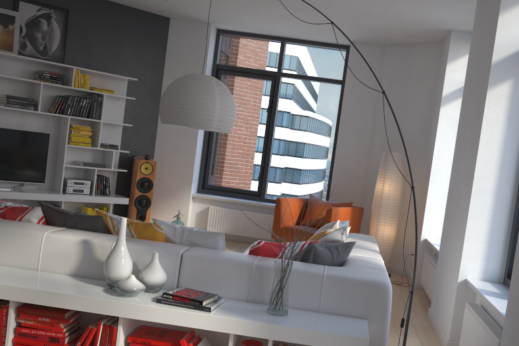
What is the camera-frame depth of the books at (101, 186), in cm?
761.8
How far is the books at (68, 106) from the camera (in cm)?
719.1
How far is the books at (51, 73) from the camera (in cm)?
704.2
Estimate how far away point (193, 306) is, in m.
3.160
